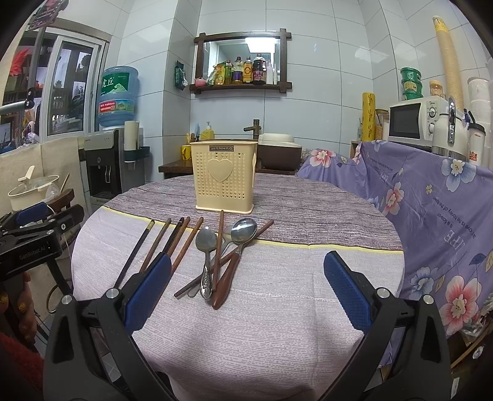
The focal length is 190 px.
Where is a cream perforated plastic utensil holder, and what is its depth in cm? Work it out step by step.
Position in the image: (223, 179)
Edge pixels: (194, 175), (254, 177)
Span in pixels = √((254 - 194)² + (177 - 175)²) = 60 px
True span ≈ 13.5 cm
Distance from the camera = focal length × true span / span in pixels = 190 × 13.5 / 60 = 42.8 cm
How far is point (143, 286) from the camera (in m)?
0.070
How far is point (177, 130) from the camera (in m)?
1.223
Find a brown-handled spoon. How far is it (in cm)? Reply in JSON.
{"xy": [243, 231], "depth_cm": 29.6}
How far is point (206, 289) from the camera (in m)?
0.189
